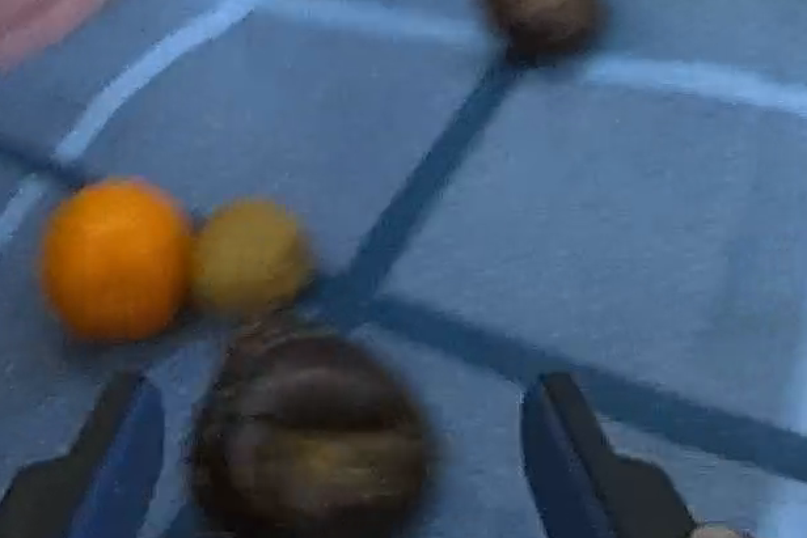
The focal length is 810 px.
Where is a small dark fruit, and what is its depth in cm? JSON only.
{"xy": [536, 1], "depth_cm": 21.6}
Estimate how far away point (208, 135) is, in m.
0.23
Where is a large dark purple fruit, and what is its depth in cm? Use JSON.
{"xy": [313, 462], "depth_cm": 12.1}
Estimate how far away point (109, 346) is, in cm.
17.7
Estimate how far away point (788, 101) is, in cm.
19.5
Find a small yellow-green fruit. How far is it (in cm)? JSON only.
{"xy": [248, 259], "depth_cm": 16.4}
